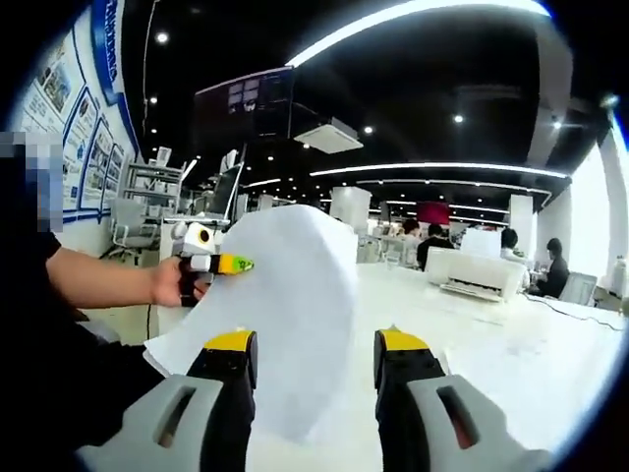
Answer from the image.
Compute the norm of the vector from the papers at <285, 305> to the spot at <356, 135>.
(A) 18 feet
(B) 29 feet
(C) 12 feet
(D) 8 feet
C
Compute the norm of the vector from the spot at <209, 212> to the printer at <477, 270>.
4 feet
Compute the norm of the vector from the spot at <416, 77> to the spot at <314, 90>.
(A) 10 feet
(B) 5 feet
B
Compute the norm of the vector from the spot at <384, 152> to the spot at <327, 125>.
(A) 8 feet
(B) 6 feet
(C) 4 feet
B
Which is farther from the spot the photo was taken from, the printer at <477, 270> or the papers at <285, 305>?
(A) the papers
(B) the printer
B
